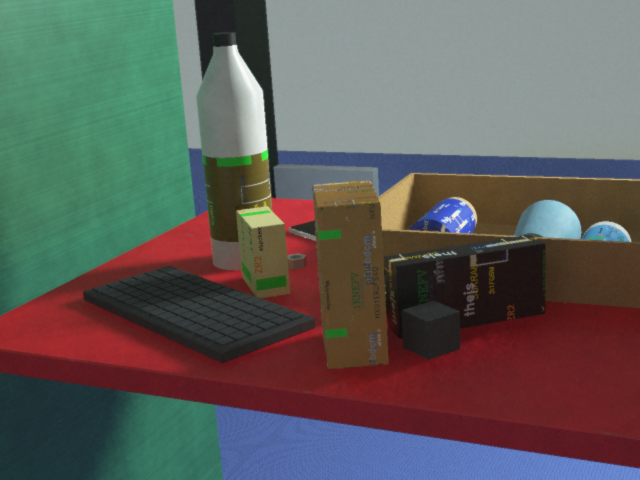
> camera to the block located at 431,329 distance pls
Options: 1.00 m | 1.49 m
1.00 m
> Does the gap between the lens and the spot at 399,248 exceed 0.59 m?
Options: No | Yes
Yes
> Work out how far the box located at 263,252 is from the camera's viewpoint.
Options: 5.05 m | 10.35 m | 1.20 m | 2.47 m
1.20 m
